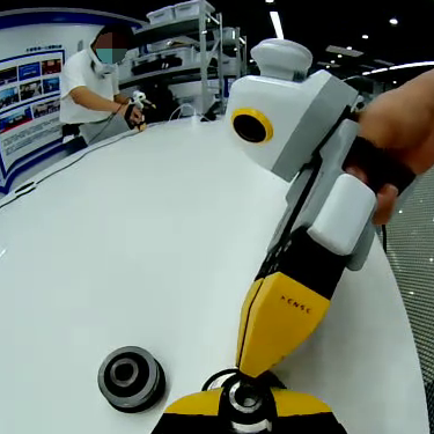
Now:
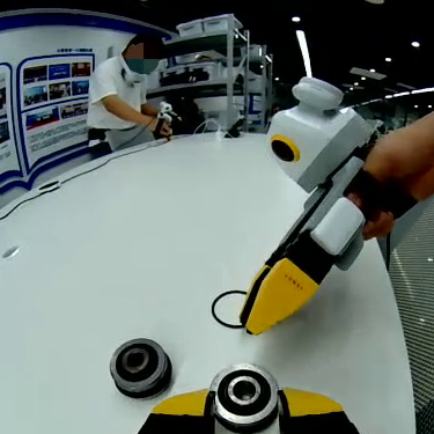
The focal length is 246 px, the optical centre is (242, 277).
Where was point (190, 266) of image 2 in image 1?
[173, 262]
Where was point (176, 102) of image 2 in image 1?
[149, 90]
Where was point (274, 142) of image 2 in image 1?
moved
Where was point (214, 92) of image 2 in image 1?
[188, 77]
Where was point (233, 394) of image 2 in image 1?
[234, 401]
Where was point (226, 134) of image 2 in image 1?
[202, 118]
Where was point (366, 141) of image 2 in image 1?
moved
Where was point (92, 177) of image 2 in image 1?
[68, 174]
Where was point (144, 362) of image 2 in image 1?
[133, 375]
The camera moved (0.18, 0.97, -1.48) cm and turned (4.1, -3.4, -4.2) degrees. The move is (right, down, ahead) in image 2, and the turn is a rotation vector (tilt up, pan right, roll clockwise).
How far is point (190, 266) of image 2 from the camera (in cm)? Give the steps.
Same point in image 1: (173, 262)
Lens distortion: small
With the camera's turn undone = (173, 262) rotated by (-4.1, 3.4, 4.2) degrees = (189, 275)
Parallax in y = 275 − 266 = 9 px, too small to triangulate
Estimated depth ≈ 26.1 cm
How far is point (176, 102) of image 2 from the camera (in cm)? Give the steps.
Same point in image 1: (149, 90)
Lens distortion: too large to triangulate
Estimated depth ≈ 207.4 cm
